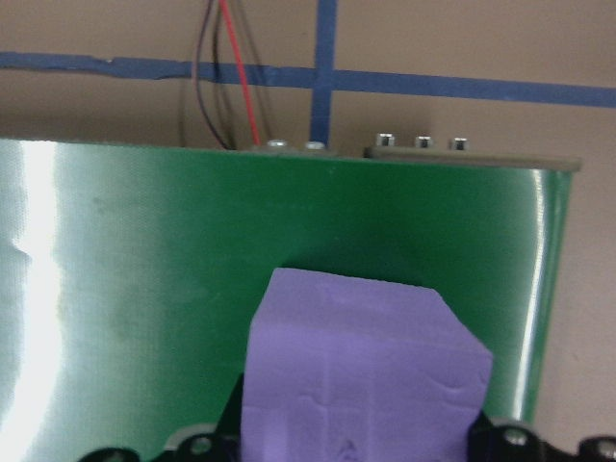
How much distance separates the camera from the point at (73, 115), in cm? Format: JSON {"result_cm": 23.0}
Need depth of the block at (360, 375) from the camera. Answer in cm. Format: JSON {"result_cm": 12.0}
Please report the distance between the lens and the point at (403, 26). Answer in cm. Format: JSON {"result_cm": 22.6}
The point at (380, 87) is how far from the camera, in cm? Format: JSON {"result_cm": 23.1}
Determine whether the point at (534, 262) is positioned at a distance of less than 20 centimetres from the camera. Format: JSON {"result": true}
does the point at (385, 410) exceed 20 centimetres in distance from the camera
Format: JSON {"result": false}
